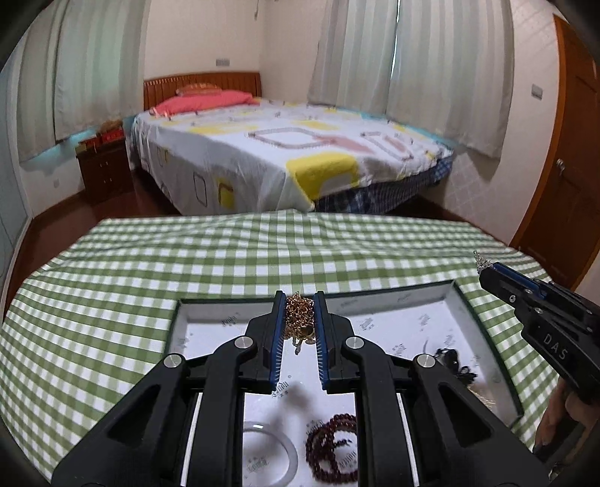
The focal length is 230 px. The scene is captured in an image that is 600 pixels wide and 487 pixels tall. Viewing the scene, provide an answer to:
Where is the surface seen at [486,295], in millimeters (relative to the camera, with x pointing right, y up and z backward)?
(302, -87, -279)

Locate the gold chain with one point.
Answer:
(299, 314)

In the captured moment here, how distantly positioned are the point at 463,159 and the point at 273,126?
52.39 inches

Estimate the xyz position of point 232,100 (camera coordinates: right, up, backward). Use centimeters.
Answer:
(-60.1, 124.9, -169.9)

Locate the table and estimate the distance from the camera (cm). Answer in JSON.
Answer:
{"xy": [113, 269], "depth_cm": 25.9}

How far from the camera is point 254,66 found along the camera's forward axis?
84.42 inches

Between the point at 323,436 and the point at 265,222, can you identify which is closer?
the point at 323,436

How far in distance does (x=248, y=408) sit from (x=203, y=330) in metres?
0.094

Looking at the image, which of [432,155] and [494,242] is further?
[432,155]

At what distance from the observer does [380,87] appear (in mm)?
1374

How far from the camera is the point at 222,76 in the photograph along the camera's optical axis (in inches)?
75.67

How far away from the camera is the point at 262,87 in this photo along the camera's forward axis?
2295mm

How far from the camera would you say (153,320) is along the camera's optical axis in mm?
215

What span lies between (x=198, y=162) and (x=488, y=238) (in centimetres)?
87.6

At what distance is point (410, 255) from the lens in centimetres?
33.1

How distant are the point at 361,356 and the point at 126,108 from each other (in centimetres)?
236.7

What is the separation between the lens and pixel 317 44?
1585mm

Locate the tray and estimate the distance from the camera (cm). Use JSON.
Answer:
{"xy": [210, 305], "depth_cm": 21.3}

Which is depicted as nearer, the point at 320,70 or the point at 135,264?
the point at 135,264

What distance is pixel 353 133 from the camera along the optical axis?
0.875 m
